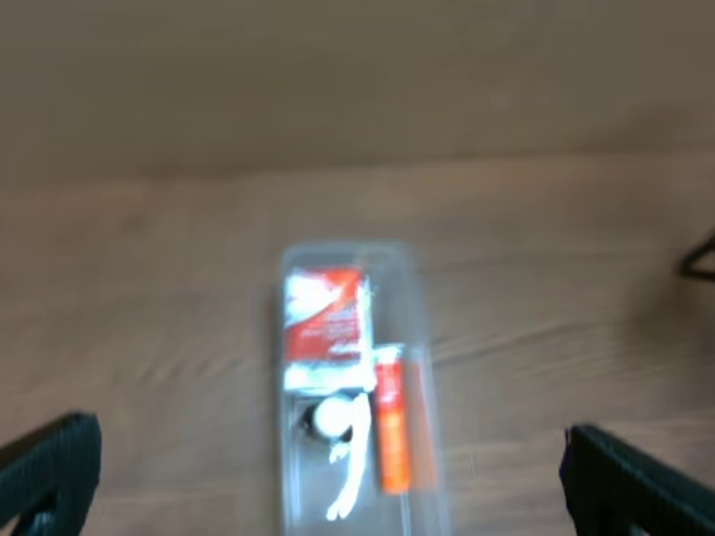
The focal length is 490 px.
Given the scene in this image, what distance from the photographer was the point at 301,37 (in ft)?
1.484

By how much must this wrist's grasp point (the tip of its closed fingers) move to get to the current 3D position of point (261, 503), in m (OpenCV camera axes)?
(-0.087, 0.195, 0.366)

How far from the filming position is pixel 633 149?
0.723 m

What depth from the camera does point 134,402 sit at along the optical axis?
483 millimetres

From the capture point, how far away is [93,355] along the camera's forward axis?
497 mm

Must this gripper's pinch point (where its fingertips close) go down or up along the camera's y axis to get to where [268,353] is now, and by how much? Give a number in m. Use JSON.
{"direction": "down", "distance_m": 0.060}

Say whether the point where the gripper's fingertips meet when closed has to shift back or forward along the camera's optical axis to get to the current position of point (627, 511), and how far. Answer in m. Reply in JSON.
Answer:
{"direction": "back", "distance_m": 0.018}

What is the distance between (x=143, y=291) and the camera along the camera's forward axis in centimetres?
53.5

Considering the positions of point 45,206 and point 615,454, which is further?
point 45,206

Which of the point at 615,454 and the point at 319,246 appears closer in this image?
the point at 615,454

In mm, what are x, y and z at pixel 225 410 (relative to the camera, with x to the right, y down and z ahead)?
(-137, 148, 494)

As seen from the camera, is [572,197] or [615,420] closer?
[615,420]

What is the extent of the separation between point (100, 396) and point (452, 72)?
50.3 centimetres

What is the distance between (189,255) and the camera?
1.845 ft

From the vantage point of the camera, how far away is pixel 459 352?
55.9cm

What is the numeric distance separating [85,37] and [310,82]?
0.212 metres

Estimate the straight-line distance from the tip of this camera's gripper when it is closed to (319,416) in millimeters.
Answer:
321

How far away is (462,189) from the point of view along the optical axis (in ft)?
2.165

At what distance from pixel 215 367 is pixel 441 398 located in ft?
0.813

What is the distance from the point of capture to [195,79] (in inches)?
18.65

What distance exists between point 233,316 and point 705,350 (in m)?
0.567

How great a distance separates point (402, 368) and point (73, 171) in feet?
1.501

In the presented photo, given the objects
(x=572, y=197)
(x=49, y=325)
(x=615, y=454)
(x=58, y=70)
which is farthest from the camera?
(x=572, y=197)

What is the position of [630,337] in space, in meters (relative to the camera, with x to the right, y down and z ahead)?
(0.328, 0.084, 0.599)

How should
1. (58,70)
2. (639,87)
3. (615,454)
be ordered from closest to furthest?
(615,454) → (58,70) → (639,87)

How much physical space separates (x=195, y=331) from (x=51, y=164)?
266mm

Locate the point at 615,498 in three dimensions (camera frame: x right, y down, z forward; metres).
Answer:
(0.041, 0.037, 0.079)
